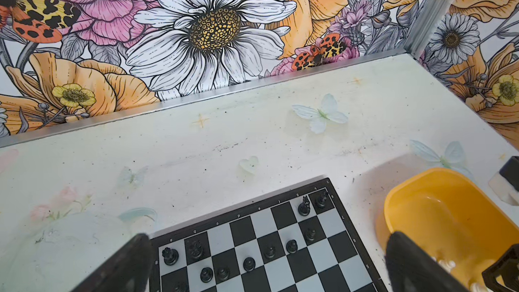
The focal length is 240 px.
in the picture, is the chessboard at (268,268) down or up relative to the yellow tray at (437,207)?

down

Tell me whether the yellow tray at (437,207) is left or right of the chessboard at (268,268) in the image.

right

